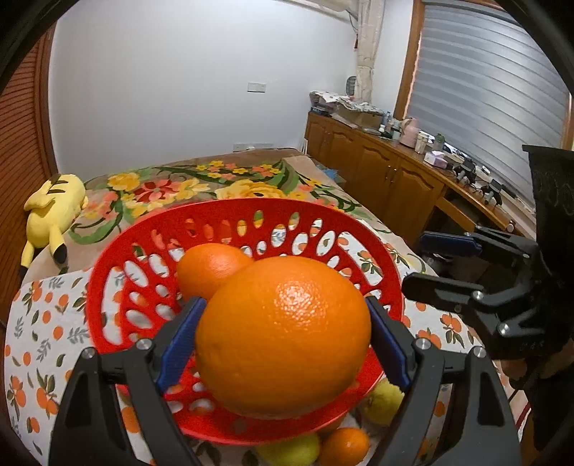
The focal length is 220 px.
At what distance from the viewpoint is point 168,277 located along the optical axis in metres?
0.202

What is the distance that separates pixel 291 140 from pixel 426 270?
1929 mm

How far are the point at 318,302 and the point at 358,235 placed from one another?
0.155m

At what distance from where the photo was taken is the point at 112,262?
14.0 cm

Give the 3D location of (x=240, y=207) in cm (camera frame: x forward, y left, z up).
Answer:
(25.1, 5.2, 3.6)

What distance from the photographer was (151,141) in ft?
5.051

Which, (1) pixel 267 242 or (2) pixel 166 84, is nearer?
(1) pixel 267 242

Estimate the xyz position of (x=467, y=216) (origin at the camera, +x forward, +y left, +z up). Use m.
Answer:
(0.919, -1.028, 0.121)

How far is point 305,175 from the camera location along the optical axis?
1224mm

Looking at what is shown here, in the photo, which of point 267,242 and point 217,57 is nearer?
point 267,242

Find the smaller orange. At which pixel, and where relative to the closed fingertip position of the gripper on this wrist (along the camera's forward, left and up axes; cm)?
[211, 267], offset (4.8, 6.2, 1.0)

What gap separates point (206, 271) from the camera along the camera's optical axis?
0.580 ft

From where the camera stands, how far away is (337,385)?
7.0 cm

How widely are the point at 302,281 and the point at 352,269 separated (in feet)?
0.471

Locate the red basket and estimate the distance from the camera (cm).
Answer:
(118, 251), 14.8 cm

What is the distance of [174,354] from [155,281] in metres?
0.143

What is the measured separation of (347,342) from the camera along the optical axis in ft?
0.242

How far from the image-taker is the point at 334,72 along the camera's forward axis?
1801 mm

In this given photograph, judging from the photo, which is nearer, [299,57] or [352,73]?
[299,57]
